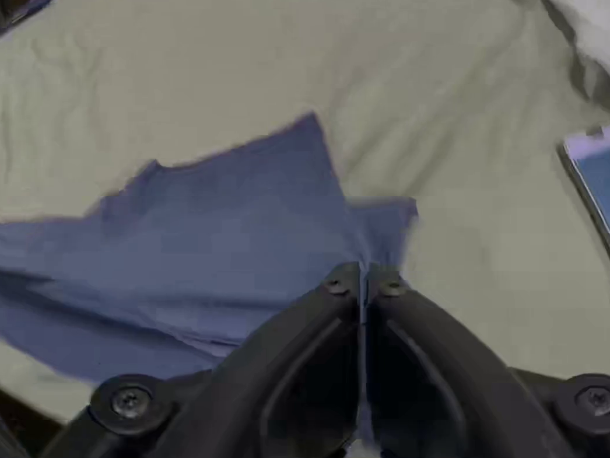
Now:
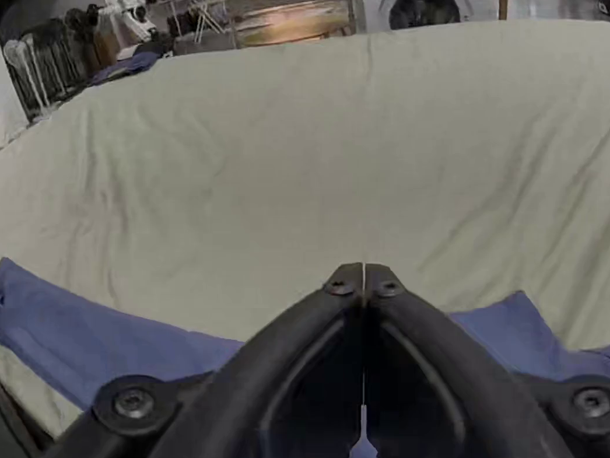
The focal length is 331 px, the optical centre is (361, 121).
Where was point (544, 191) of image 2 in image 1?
[384, 61]
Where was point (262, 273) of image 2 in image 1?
[101, 172]
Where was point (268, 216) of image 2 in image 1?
[114, 117]
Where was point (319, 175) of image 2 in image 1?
[164, 70]
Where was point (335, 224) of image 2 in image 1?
[165, 115]
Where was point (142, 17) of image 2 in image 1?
out of view
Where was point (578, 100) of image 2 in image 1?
out of view
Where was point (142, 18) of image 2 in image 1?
out of view
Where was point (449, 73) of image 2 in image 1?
out of view
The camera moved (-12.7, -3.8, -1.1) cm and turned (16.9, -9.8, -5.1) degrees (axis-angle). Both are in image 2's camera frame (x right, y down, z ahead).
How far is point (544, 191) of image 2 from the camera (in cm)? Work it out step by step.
In image 1: (384, 61)
Lens distortion: too large to triangulate
Estimated depth ≈ 33.5 cm
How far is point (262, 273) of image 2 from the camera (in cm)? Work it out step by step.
In image 1: (101, 172)
Lens distortion: too large to triangulate
Estimated depth ≈ 29.9 cm
